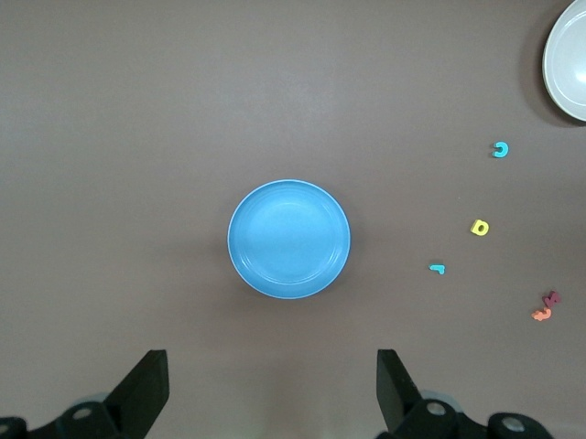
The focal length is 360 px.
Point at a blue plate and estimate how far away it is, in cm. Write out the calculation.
Position in the image: (289, 229)
Opposite edges: (228, 239), (350, 239)
Apparent span = 350 − 228 = 122 px
Actual span ≈ 19.7 cm
Distance = focal length × actual span / apparent span = 360 × 19.7 / 122 = 58.1 cm
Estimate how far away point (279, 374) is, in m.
0.64
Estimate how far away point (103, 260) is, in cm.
59.3
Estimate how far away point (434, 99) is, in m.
0.56
